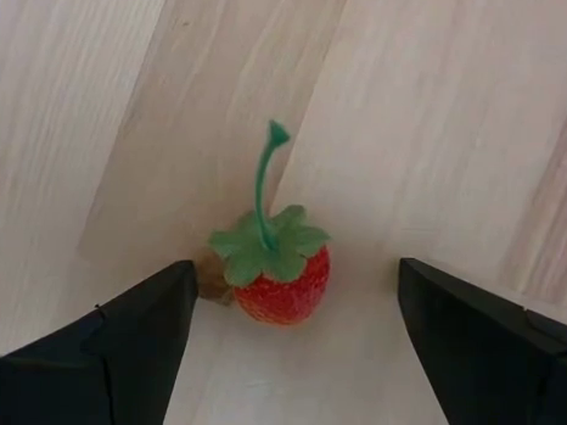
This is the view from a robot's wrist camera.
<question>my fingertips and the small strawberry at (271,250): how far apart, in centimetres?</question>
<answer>About 2 centimetres straight-line.</answer>
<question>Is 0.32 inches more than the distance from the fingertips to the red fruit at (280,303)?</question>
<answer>no</answer>
